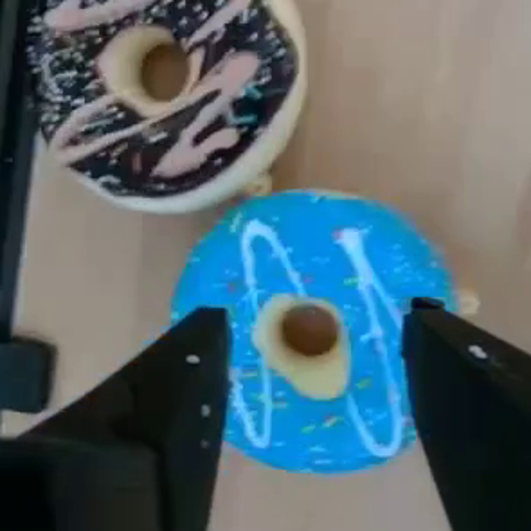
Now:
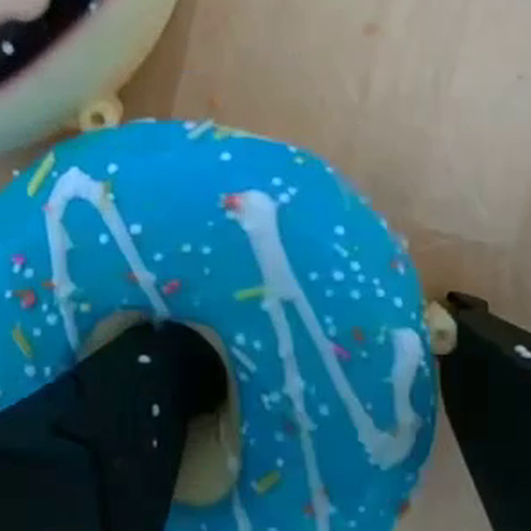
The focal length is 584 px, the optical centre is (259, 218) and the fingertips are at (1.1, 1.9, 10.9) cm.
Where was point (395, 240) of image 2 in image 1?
[430, 249]
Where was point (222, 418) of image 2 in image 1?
[336, 351]
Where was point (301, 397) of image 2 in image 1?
[381, 337]
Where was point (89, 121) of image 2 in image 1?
[253, 189]
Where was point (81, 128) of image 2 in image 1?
[249, 193]
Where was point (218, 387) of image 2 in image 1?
[333, 335]
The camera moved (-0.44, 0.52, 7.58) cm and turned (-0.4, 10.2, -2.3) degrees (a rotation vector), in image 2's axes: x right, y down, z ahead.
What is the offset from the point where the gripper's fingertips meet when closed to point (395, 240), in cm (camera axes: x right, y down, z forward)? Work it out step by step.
Match in image 1: (430, 249)
Lens distortion: small
With the camera's turn undone = (430, 249) rotated by (0.4, -10.2, 2.3) degrees = (320, 248)
Parallax in x = 320 - 395 = -75 px
Pixels from centre = 320 - 259 = 61 px
Depth = (focal length · move right - pixels from centre · move ahead) / parallax = (584 · (-0.44) - 61 · 7.58) / (-75) = (-256.96 - 462.38) / (-75) = -719.34 / (-75) = 9.6 cm
Right of the camera = (x - centre x) · depth / focal length = (395 - 259) · 9.6 / 584 = 2.2 cm
Down from the camera = (y - centre y) · depth / focal length = (240 - 218) · 9.6 / 584 = 0.4 cm
From the fingertips = (right, down, depth) - fingertips = (2.2, 0.4, 9.6) - (1.1, 1.9, 10.9) = (1.1, -1.5, -1.3) cm
Between the fingers? no
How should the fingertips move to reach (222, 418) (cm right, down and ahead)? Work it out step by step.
Match in image 1: (336, 351)
Lens distortion: small
With the camera's turn undone = (336, 351) rotated by (0.4, -10.2, 2.3) degrees = (226, 347)
Parallax in y = 347 - 418 = -71 px
Pixels from centre = 347 - 218 = 129 px
Depth = (focal length · move down - pixels from centre · move ahead) / parallax = (584 · 0.52 - 129 · 7.58) / (-71) = (303.68 - 977.82) / (-71) = -674.14 / (-71) = 9.5 cm
Right of the camera = (x - centre x) · depth / focal length = (222 - 259) · 9.5 / 584 = -0.6 cm
Down from the camera = (y - centre y) · depth / focal length = (418 - 218) · 9.5 / 584 = 3.3 cm
From the fingertips = (right, down, depth) - fingertips = (-0.6, 3.3, 9.5) - (1.1, 1.9, 10.9) = (-1.7, 1.4, -1.4) cm
Between the fingers? yes
